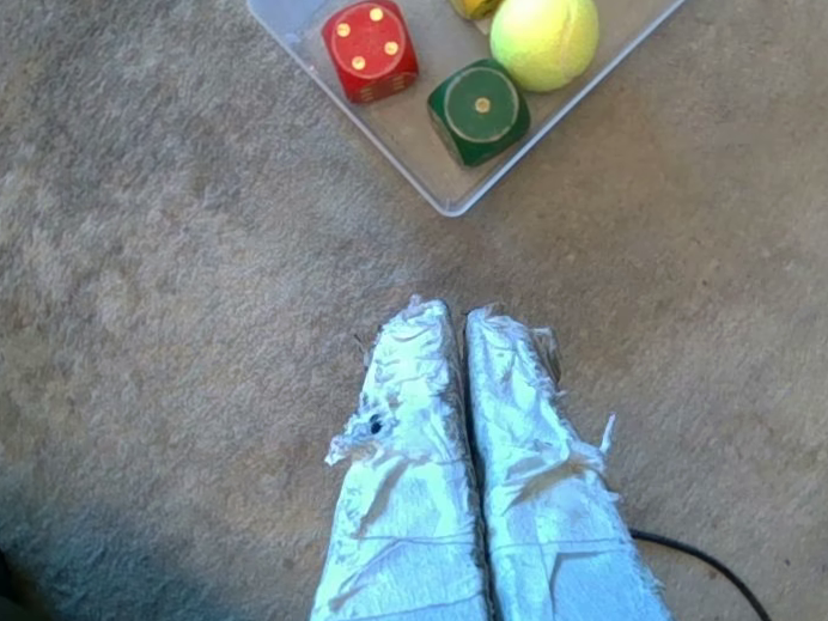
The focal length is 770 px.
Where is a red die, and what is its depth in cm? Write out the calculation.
Position in the image: (370, 52)
Edge pixels: (332, 64), (409, 37)
Apparent size = sqrt((409 - 332)**2 + (64 - 37)**2) = 82 px
Physical size ~ 5.0 cm
Distance from the camera = focal length * physical size / apparent size = 770 * 5.0 / 82 = 47.0 cm
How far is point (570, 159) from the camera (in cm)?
51.9
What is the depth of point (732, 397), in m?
0.531
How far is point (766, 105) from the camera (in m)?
0.511
